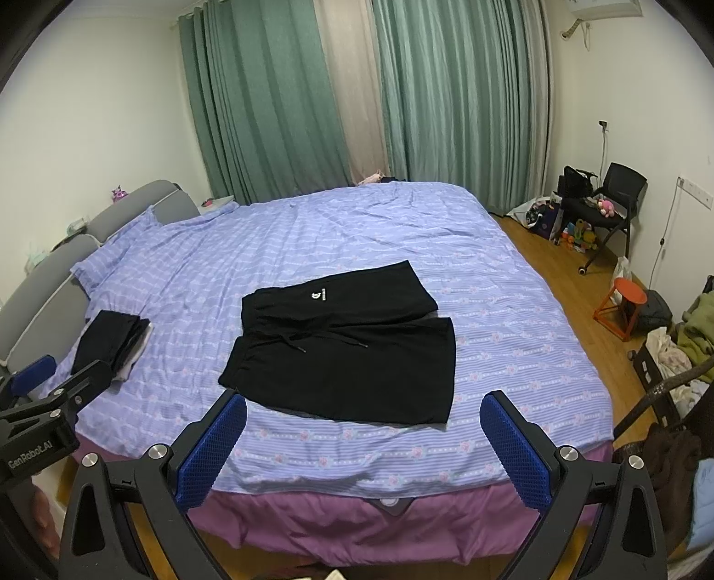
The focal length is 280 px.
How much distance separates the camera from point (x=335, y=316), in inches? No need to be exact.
Looks like 28 inches.
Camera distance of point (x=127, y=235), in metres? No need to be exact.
1.22 metres from the camera.
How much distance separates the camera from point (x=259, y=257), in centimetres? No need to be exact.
About 106 centimetres from the camera.
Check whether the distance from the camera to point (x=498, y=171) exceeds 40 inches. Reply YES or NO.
YES
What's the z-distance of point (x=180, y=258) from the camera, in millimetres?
Its depth is about 1181 millimetres.
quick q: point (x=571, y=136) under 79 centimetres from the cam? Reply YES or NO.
NO
